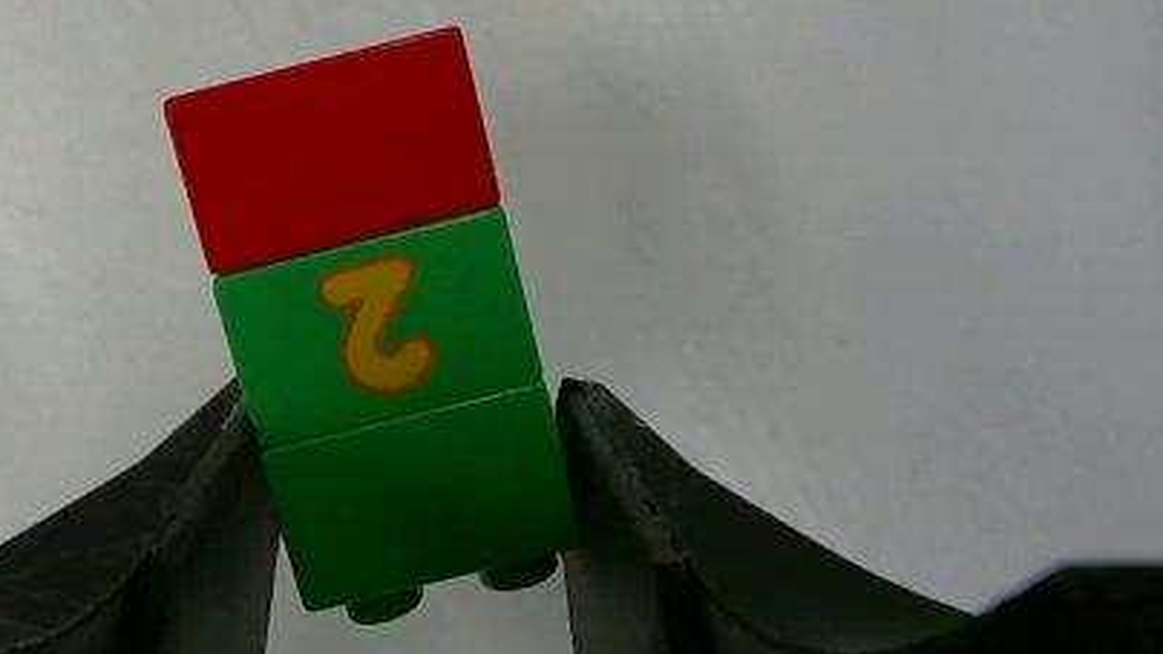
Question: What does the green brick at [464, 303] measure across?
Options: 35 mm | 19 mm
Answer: 19 mm

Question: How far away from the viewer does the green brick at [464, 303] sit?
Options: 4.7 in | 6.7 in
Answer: 4.7 in

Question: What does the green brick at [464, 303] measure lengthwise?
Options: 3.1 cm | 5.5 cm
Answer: 3.1 cm

